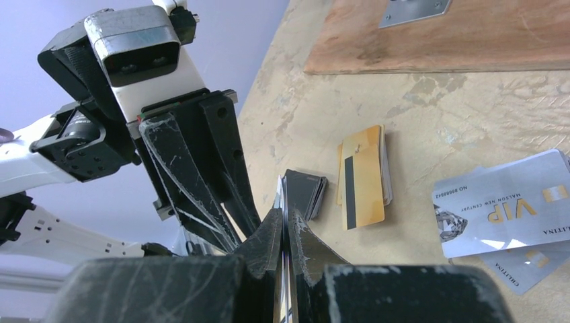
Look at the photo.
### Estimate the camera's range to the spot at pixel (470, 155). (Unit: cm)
About 24.9 centimetres.

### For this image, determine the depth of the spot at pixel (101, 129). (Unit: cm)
Depth: 26.7 centimetres.

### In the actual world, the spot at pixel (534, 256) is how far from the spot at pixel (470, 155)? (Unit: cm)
roughly 9.0 centimetres

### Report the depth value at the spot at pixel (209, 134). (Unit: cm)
That's 20.6 centimetres.

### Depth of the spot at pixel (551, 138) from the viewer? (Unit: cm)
It's about 20.6 centimetres away.

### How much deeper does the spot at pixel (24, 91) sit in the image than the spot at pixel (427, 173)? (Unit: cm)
Estimated 35.3 centimetres.

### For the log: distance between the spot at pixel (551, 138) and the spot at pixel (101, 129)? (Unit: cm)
36.6 centimetres or so.

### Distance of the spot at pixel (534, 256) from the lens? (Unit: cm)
Roughly 19.1 centimetres.

